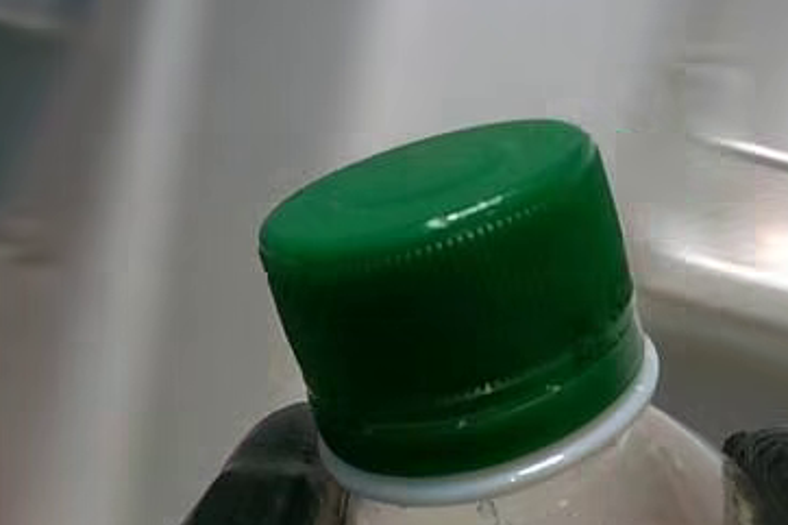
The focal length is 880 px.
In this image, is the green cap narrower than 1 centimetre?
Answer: no
